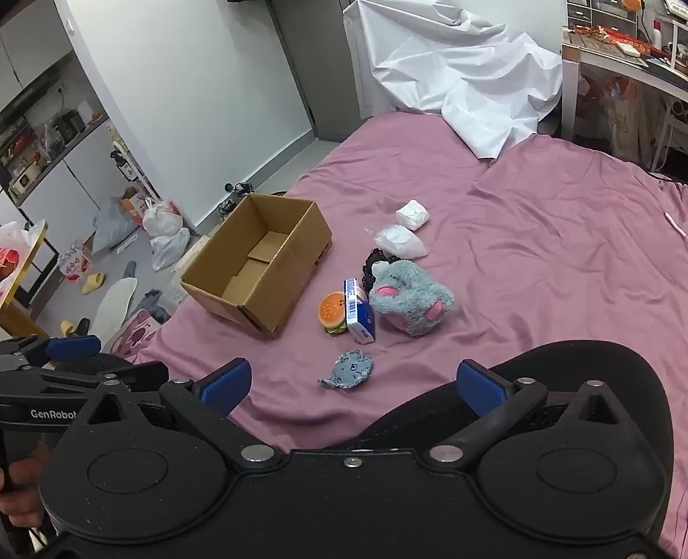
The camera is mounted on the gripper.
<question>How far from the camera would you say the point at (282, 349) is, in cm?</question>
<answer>44.1 cm</answer>
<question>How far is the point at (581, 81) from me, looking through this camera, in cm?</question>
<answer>54.8 cm</answer>
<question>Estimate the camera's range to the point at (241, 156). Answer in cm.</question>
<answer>149.2 cm</answer>
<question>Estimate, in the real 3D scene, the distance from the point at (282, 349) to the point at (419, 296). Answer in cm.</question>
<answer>21.0 cm</answer>
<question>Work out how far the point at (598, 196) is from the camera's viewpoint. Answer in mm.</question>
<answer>432 mm</answer>
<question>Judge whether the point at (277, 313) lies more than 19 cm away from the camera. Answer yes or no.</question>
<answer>yes</answer>
